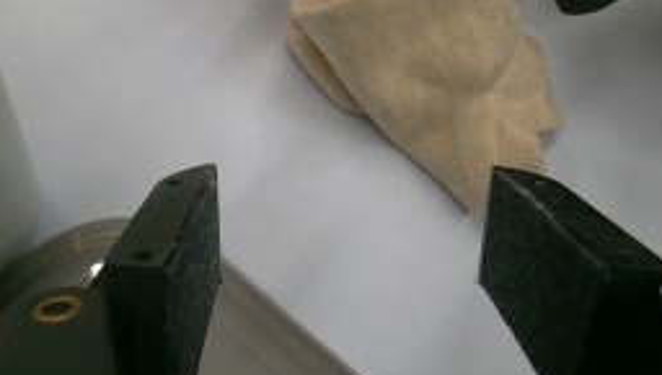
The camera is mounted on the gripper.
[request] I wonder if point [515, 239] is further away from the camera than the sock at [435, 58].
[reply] nope
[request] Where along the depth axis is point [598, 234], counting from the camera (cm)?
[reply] Roughly 8.0 centimeters.
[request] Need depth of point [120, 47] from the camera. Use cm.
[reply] Roughly 18.3 centimeters from the viewpoint.
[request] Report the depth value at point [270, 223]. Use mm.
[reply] Maybe 168 millimeters.
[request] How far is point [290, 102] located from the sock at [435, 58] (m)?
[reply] Looks like 0.049 meters.
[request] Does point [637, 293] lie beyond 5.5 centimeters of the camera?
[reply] yep
